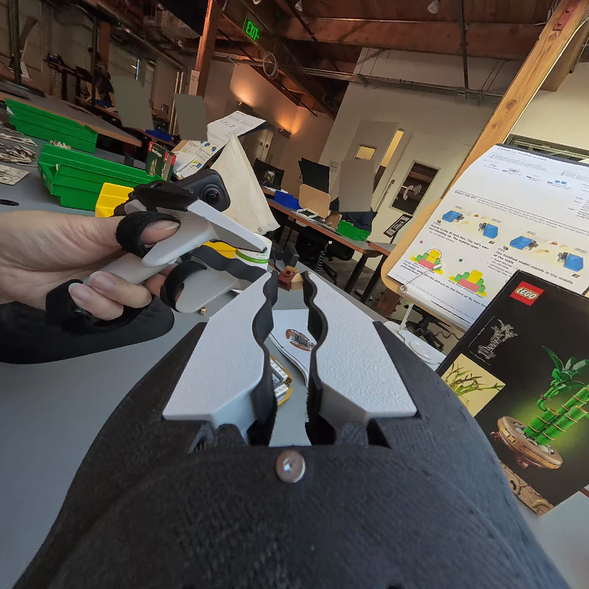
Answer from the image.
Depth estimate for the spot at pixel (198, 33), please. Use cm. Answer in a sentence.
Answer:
From the lens, the spot at pixel (198, 33) is about 407.4 cm away.
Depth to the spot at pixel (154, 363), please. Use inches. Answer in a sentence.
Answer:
The range from the camera to the spot at pixel (154, 363) is 12.0 in.
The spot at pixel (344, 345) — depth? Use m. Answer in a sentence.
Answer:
The range from the camera to the spot at pixel (344, 345) is 0.084 m.
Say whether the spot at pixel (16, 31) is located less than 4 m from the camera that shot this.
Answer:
Yes.
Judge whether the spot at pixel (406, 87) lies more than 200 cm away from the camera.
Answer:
Yes.
